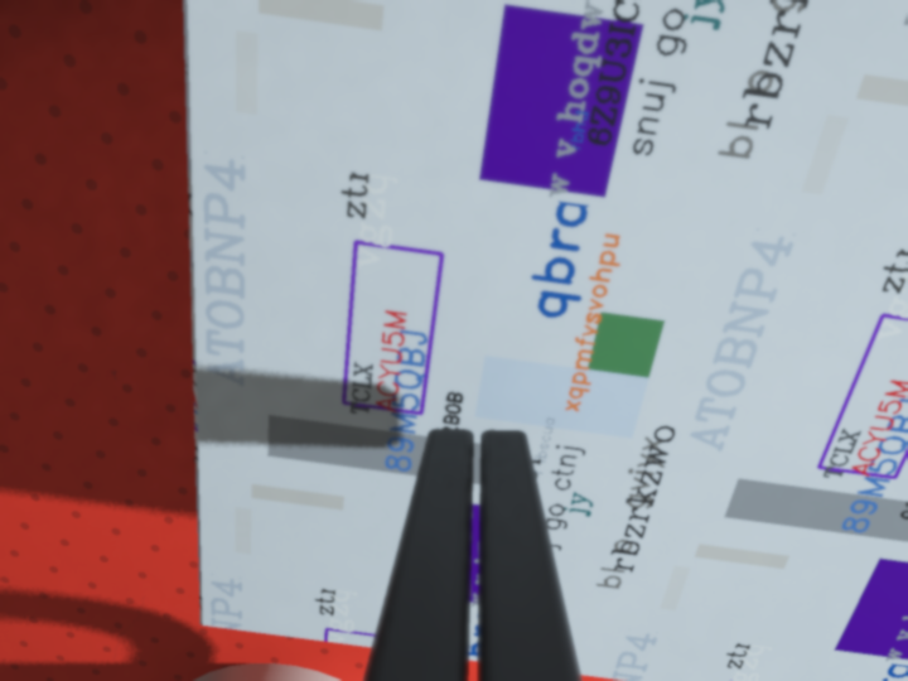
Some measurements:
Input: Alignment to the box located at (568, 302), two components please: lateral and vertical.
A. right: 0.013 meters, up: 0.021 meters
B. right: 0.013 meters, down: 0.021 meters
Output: A.
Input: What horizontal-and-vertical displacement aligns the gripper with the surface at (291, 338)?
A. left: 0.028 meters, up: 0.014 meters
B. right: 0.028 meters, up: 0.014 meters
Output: A.
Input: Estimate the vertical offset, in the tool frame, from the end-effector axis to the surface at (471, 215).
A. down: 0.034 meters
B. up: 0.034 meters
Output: B.
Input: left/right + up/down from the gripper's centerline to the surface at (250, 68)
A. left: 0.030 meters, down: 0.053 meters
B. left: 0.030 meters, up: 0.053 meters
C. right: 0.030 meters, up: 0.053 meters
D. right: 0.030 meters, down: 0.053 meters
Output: B.
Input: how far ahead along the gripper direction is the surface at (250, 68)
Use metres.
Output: 0.009 meters.
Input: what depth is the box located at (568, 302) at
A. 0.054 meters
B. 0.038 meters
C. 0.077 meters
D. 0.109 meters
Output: D.
